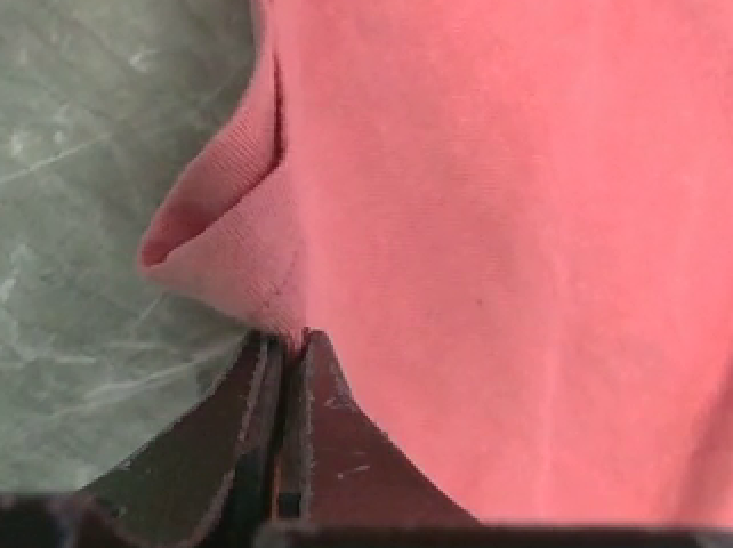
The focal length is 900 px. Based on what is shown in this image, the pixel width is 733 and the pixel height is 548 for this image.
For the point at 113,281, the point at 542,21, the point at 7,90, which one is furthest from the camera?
the point at 542,21

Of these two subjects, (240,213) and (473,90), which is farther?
(473,90)

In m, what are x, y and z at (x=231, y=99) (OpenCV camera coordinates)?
(-0.033, -0.043, 0.217)

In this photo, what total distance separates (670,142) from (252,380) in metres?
0.20

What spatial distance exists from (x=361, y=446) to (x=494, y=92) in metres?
0.17

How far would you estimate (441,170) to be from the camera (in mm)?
244

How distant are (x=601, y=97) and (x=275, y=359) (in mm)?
166

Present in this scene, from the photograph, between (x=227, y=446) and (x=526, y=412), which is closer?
(x=227, y=446)

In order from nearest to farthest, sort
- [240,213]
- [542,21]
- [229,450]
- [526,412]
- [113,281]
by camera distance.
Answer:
[229,450]
[240,213]
[113,281]
[542,21]
[526,412]

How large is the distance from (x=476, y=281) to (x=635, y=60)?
7.9cm

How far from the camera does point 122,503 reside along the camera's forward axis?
77 millimetres

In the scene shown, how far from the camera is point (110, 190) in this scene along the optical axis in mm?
213

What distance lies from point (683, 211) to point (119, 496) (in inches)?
9.68

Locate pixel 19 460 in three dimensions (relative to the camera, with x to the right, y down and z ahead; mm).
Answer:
(-90, 48, 228)

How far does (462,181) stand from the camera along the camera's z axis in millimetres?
247

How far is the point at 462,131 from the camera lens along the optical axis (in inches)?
9.52

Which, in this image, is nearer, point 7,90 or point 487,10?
point 7,90

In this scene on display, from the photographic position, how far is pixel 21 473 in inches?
9.05

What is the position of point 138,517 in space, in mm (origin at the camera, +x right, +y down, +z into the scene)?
(-19, 20, 73)

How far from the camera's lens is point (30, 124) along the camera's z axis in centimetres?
20.0

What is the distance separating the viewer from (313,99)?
22.1 centimetres

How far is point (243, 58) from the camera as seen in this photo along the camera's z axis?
21.5cm

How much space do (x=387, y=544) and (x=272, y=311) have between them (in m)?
0.14
